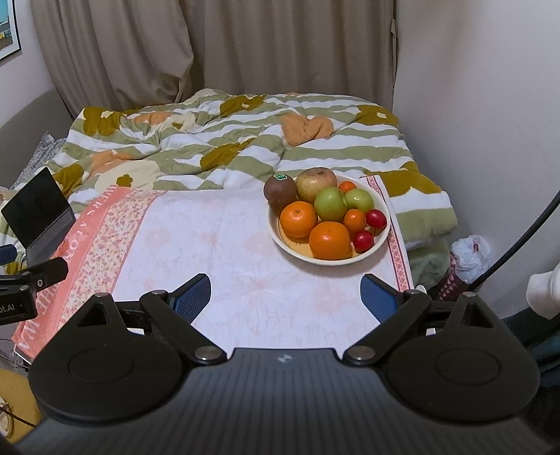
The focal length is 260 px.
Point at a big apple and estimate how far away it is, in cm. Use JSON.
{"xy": [316, 184], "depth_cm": 42.2}
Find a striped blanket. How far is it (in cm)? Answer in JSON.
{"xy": [228, 147], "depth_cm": 92.9}
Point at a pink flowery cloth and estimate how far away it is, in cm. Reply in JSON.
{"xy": [224, 245], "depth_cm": 42.4}
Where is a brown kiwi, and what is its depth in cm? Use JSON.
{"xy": [280, 193], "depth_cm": 41.1}
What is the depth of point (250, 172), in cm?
80.1
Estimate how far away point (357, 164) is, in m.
0.851
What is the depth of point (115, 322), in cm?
6.5
